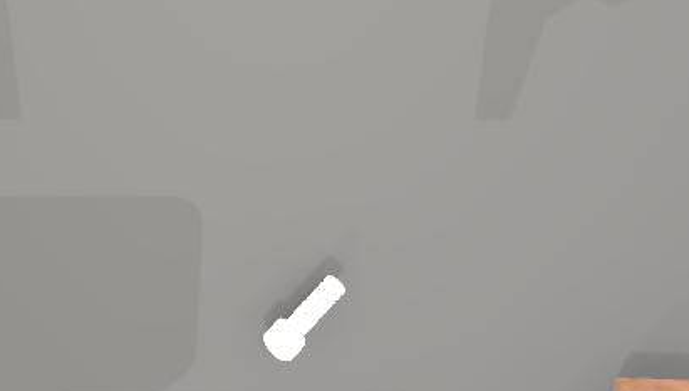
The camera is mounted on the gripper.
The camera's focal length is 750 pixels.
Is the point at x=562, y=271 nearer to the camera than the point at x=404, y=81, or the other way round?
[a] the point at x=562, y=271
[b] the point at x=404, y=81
[b] the point at x=404, y=81

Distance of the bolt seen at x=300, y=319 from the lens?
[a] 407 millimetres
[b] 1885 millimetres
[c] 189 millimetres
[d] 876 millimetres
[c] 189 millimetres

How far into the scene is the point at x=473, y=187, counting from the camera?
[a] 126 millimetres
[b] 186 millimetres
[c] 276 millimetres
[b] 186 millimetres

